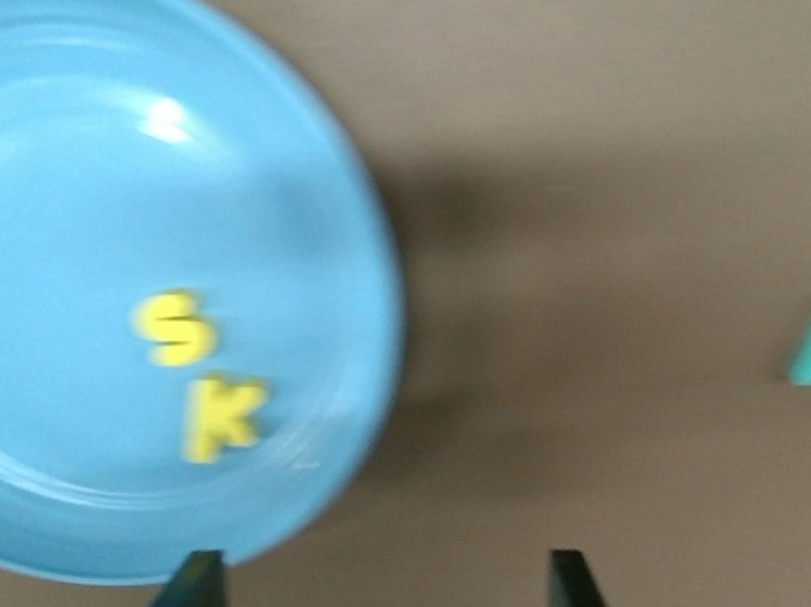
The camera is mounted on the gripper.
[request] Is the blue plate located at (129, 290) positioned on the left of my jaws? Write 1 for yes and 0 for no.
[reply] 1
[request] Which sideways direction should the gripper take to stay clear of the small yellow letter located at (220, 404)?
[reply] right
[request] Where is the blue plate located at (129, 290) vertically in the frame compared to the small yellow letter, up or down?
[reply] up
